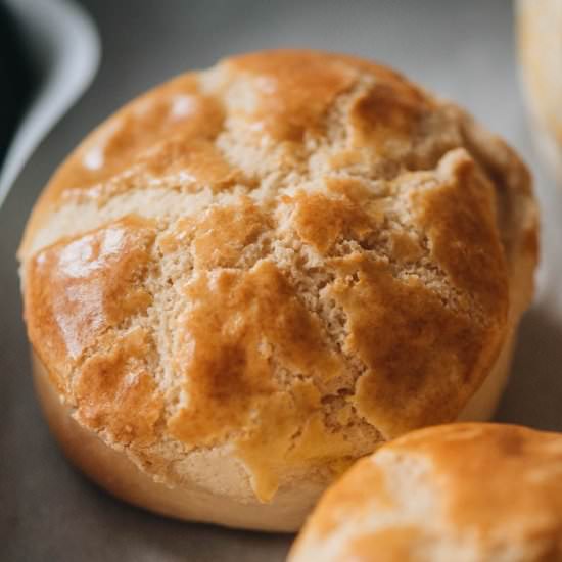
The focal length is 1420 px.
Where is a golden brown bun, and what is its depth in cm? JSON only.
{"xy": [277, 276], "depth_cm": 25.7}
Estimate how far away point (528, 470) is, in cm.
22.4
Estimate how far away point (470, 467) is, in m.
0.22
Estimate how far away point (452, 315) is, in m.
0.26
